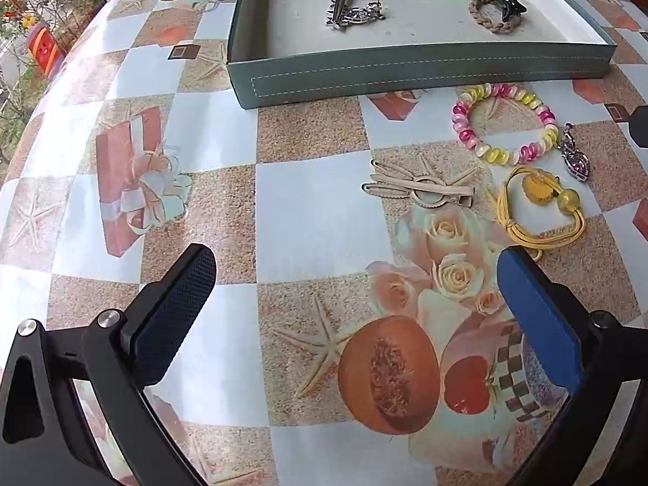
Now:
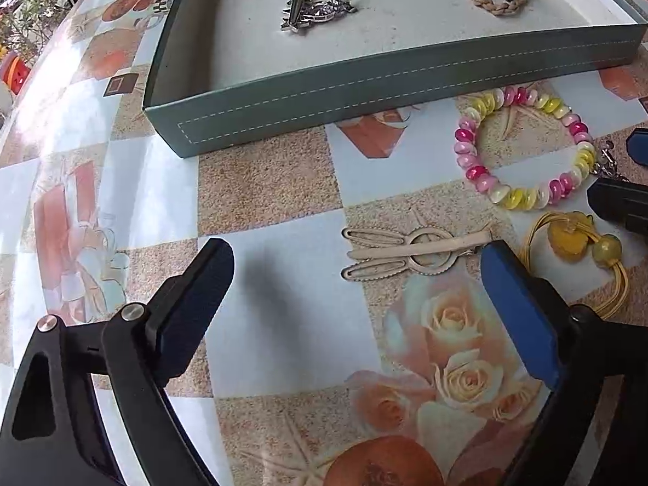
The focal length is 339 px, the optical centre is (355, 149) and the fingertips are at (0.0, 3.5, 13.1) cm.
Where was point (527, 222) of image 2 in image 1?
[502, 172]
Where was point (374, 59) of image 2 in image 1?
[399, 49]
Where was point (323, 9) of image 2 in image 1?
[359, 14]
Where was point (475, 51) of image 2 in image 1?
[471, 52]
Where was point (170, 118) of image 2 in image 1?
[246, 73]
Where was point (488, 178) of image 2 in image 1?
[475, 138]
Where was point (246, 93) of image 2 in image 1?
[304, 62]
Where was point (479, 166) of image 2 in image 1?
[468, 129]
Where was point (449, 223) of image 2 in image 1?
[445, 167]
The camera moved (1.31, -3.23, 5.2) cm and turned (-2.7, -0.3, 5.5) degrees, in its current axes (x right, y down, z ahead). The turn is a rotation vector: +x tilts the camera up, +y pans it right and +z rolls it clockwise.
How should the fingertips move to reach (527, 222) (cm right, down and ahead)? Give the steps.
Match in image 1: (502, 172)
Lens distortion: too large to triangulate
Depth ≈ 12.2 cm
Right of the camera ≈ 6.9 cm
Down from the camera ≈ 2.9 cm
From the fingertips = (right, down, depth) - fingertips = (6.9, 2.9, 12.2) - (0.0, 3.5, 13.1) = (6.9, -0.6, -0.9) cm
Is that point where the fingertips would close? no
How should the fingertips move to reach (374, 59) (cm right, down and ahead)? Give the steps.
Match in image 1: (399, 49)
Lens distortion: too large to triangulate
Depth ≈ 12.9 cm
Right of the camera = (x - centre x) · depth / focal length = (374 - 355) · 12.9 / 339 = 0.7 cm
Down from the camera = (y - centre y) · depth / focal length = (59 - 149) · 12.9 / 339 = -3.4 cm
From the fingertips = (right, down, depth) - fingertips = (0.7, -3.4, 12.9) - (0.0, 3.5, 13.1) = (0.7, -6.9, -0.2) cm
Is that point where the fingertips would close? no
